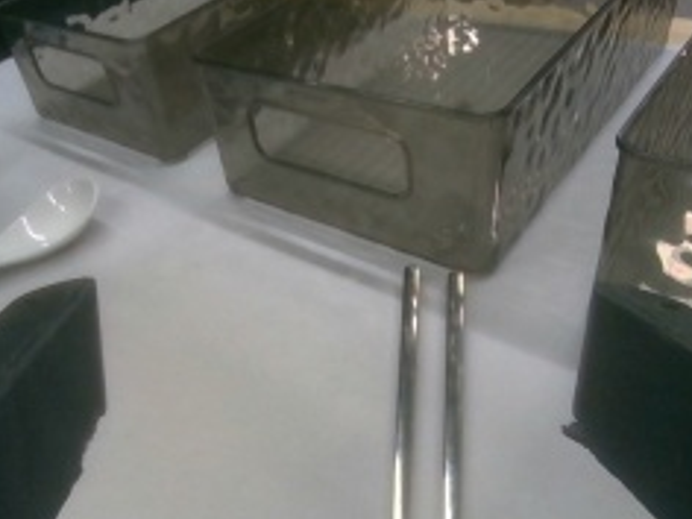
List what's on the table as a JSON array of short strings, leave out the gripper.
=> ["translucent grey bins", "white spoon", "two metal rods"]
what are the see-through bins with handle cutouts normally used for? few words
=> Storing and organizing small items
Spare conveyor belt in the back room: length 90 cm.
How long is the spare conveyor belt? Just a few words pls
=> 90 cm
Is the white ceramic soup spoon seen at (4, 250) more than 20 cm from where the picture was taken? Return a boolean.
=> True
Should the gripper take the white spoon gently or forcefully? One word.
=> Gently
